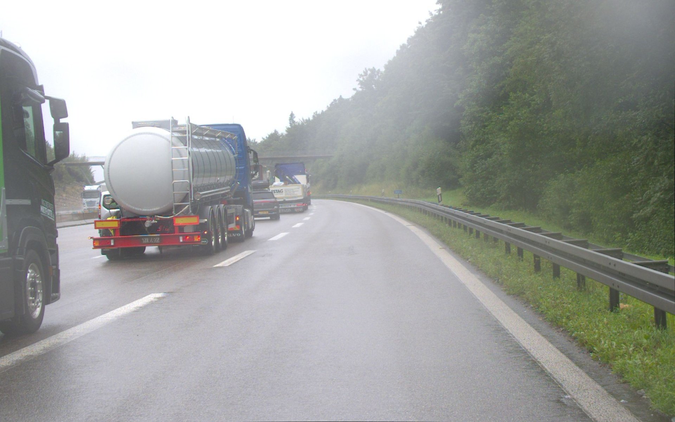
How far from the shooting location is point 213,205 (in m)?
30.3

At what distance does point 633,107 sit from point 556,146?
2123 centimetres

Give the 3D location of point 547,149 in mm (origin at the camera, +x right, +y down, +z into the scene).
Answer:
(10483, -2774, 59401)

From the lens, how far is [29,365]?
10551mm

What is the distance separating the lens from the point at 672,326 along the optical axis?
35.8ft

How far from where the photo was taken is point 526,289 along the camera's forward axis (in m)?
15.9

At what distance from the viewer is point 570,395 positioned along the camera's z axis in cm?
880

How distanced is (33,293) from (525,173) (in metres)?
49.1

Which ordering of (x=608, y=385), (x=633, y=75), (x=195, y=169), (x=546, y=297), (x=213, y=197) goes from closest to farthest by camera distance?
(x=608, y=385)
(x=546, y=297)
(x=195, y=169)
(x=213, y=197)
(x=633, y=75)

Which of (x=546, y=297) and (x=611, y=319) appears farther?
(x=546, y=297)

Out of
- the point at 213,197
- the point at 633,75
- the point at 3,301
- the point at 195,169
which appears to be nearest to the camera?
the point at 3,301

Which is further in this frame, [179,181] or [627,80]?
[627,80]

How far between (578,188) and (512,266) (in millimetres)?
28643

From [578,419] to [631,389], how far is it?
4.13ft

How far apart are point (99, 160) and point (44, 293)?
14110mm

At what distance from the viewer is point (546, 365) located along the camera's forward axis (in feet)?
32.9

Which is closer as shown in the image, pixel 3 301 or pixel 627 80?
pixel 3 301

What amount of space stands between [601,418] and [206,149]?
70.5 ft

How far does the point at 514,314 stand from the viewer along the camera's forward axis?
1401 cm

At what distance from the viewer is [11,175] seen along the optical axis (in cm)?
1203

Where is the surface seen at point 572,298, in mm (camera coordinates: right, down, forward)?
(2867, 1099, 14531)

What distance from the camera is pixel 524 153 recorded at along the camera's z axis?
5832 cm

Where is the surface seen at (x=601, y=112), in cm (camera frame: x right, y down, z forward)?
(870, -306, 3940)
